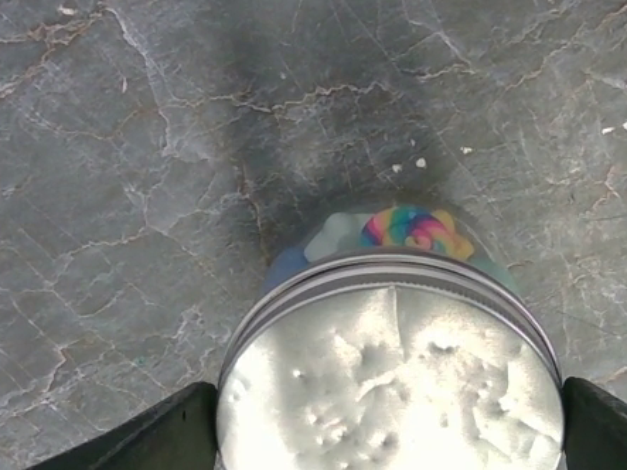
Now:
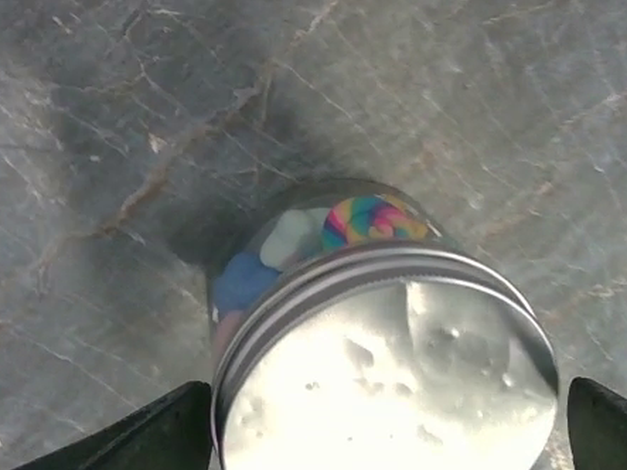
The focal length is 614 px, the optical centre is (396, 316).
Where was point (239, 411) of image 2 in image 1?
moved
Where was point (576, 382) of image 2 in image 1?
on the gripper
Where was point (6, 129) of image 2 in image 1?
[576, 306]
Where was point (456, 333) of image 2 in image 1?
moved
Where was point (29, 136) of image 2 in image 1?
[586, 314]
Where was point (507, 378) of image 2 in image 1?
moved
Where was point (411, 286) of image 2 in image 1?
moved
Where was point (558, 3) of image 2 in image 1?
out of view
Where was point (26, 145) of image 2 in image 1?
[581, 318]
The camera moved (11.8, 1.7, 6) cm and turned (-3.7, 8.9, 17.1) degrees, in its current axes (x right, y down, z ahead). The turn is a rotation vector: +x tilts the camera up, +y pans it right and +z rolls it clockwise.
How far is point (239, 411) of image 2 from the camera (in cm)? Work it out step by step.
In image 1: it moved, so can't triangulate
Estimated depth ≈ 12.8 cm
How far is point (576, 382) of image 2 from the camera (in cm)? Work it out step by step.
In image 1: it moves with the camera, so can't triangulate
Estimated depth ≈ 14.3 cm
